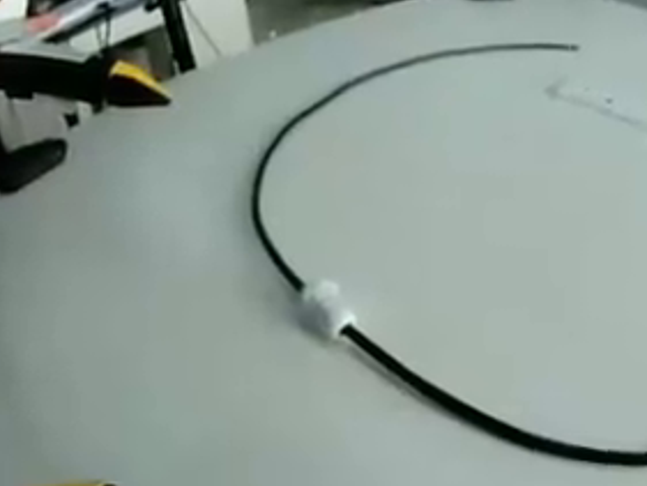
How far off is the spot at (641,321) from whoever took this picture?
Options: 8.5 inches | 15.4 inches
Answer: 8.5 inches
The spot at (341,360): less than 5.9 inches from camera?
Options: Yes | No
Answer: No
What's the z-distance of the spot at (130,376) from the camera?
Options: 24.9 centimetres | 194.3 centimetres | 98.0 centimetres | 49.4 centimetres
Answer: 24.9 centimetres
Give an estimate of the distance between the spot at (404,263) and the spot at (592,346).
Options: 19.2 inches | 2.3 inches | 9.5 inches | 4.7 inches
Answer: 4.7 inches
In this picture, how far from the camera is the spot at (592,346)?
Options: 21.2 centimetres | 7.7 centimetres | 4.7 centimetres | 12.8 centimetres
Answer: 21.2 centimetres
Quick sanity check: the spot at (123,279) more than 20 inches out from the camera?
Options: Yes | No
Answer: No
